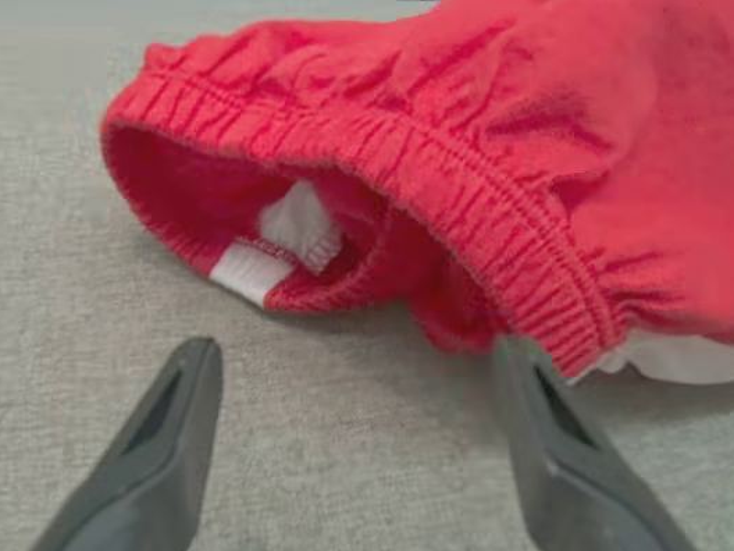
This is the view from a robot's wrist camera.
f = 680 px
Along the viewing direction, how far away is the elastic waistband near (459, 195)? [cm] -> 12.8cm or so.
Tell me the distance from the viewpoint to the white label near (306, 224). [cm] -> Roughly 18.4cm from the viewpoint.
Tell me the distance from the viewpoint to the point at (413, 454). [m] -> About 0.158m from the camera.
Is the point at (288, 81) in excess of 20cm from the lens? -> nope
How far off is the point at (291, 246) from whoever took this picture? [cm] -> I'd estimate 18.9cm.
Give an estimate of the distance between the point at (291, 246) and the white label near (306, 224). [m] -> About 0.009m, straight-line.
